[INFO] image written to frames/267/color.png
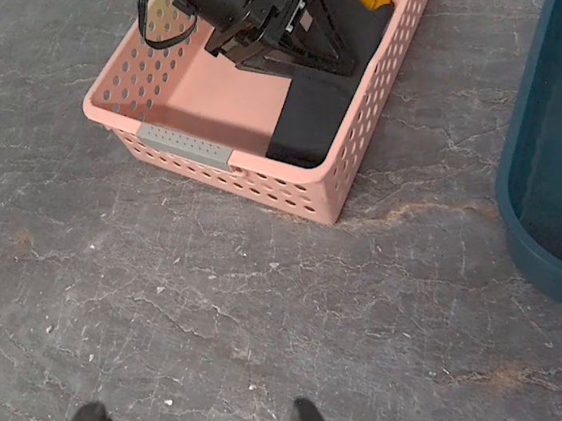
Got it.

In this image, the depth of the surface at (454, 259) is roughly 15.0 inches.
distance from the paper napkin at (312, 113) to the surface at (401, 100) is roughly 2.9 inches
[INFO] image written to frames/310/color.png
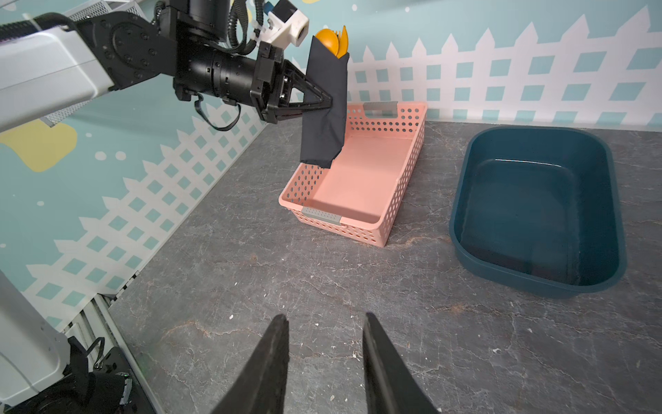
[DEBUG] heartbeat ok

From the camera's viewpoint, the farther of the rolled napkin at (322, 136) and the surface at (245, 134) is the surface at (245, 134).
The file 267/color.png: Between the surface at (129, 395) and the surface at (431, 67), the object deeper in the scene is the surface at (431, 67).
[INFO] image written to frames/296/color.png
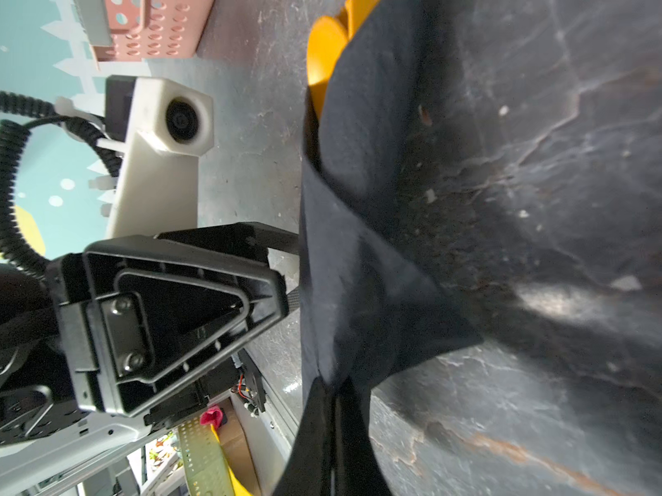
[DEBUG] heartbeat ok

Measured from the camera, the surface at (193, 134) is 5.9 inches away.
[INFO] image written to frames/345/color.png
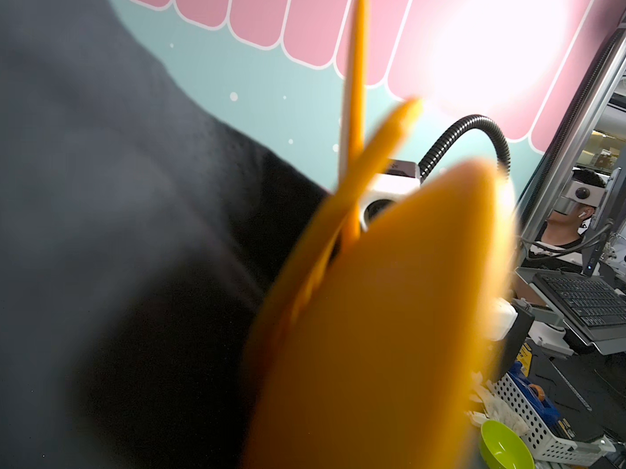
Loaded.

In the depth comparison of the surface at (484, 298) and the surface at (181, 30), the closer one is the surface at (484, 298).
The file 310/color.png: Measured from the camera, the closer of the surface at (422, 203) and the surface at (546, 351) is the surface at (546, 351).
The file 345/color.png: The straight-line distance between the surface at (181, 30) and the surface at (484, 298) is 27.8 inches.
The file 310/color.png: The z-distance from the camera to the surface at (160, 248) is 26.2 inches.
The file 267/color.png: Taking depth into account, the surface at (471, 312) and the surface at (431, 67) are 7.5 inches apart.
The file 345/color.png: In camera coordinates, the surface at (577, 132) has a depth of 20.6 inches.
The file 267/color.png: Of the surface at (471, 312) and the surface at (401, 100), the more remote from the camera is the surface at (401, 100).
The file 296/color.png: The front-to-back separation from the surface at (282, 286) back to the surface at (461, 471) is 1.0 inches.
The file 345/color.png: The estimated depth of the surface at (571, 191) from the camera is 22.0 inches.
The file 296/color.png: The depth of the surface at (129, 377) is 4.3 inches.
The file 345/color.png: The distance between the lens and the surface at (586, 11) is 18.8 inches.
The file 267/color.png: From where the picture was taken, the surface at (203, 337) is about 15.3 inches away.
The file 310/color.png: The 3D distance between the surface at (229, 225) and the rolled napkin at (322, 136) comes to 14.8 inches.
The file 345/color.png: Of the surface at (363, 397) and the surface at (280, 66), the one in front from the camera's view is the surface at (363, 397).
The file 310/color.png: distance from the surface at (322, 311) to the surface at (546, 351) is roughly 11.1 inches
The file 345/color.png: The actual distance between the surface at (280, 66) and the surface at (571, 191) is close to 25.0 inches.
